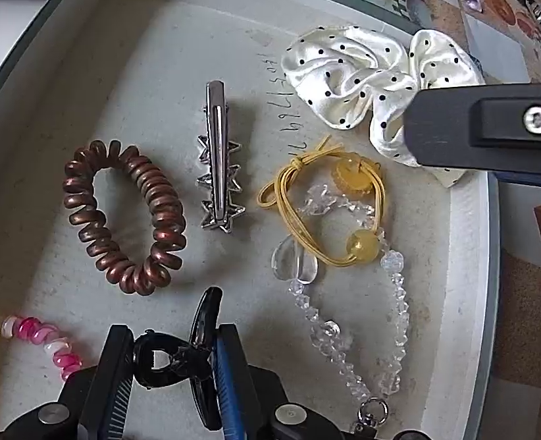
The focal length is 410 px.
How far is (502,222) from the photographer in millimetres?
204

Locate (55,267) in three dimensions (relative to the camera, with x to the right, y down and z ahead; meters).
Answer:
(-0.079, 0.018, 0.134)

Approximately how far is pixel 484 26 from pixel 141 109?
28.6 cm

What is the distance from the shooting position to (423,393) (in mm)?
159

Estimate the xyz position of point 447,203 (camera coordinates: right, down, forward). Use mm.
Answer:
(92, -9, 194)

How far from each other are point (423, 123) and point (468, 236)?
100 millimetres

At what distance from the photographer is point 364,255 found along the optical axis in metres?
0.160

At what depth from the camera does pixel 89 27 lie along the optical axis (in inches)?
6.91

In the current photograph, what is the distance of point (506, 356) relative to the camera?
0.178m

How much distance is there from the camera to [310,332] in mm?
152

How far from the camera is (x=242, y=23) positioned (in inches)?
7.82

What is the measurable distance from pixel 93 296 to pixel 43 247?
28 millimetres

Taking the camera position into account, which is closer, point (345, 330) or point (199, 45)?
point (345, 330)

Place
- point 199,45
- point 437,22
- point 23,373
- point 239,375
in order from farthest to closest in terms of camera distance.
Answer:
1. point 437,22
2. point 199,45
3. point 23,373
4. point 239,375

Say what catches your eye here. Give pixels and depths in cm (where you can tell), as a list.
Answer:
- grey tray (12,66): 12.7 cm
- white dotted scrunchie (355,80): 16.9 cm
- brown spiral tie (124,218)
- clear bead bracelet (361,330)
- yellow hair tie (328,205)
- silver clip (218,159): 15.8 cm

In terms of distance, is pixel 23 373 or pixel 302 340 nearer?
pixel 23 373

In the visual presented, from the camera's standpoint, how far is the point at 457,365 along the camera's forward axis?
0.497 ft

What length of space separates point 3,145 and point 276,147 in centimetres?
11.5
